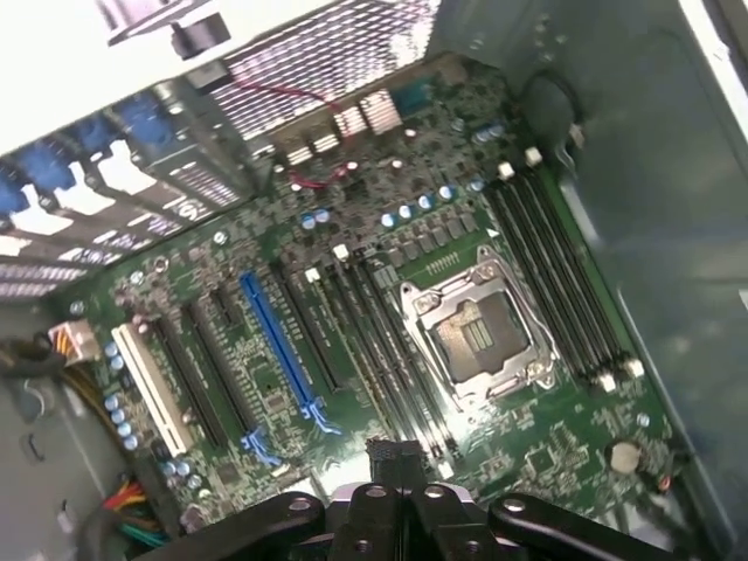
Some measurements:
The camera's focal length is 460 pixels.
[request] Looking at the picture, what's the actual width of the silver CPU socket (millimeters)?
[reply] 75 mm wide.
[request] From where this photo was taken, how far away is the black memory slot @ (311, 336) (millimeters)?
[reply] Maybe 288 mm.
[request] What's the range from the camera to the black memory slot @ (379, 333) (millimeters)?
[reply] 292 mm or so.
